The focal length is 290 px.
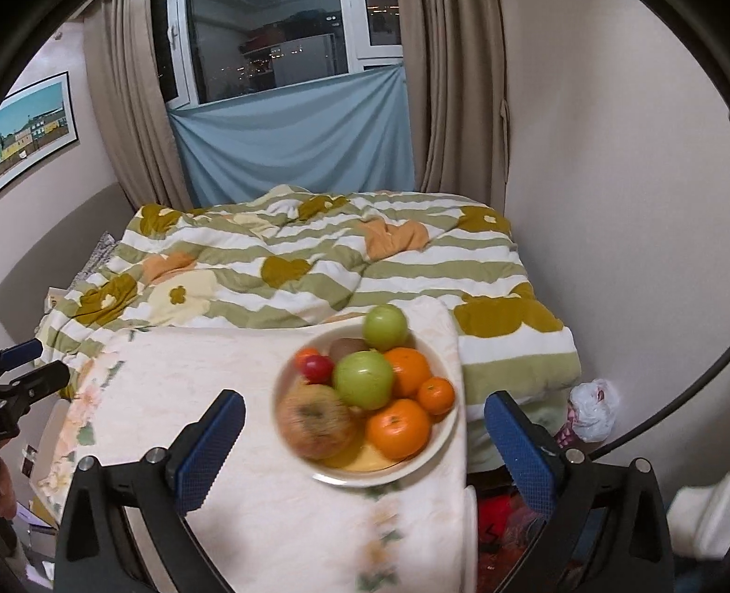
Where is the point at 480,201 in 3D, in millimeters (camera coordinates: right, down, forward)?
(592, -496, 1339)

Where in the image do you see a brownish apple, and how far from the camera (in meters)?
[316, 423], 0.228 meters

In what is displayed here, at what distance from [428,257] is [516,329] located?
1.365 ft

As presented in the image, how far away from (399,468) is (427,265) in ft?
2.15

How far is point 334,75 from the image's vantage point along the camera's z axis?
1.11m

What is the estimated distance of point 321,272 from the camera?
720mm

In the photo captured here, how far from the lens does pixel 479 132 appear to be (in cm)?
109.6

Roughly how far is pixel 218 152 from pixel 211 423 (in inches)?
67.47

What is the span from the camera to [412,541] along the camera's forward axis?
0.19 metres

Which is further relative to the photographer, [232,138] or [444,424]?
[232,138]

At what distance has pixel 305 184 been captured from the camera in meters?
1.48

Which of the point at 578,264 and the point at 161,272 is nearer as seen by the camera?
the point at 578,264

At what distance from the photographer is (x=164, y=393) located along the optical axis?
0.33 meters

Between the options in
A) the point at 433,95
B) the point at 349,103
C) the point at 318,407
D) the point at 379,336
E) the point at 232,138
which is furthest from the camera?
the point at 232,138

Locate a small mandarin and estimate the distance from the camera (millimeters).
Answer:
(435, 394), 251 millimeters

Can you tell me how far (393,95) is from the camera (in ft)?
3.80

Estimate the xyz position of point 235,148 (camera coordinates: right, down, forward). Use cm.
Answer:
(-70.9, -83.3, 132.8)

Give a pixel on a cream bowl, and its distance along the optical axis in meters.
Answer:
(443, 438), 0.234 meters

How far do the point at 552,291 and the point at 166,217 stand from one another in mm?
1521

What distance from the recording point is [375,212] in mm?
1033

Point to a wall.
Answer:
[618, 204]

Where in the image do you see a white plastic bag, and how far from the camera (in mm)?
[590, 410], 478 mm
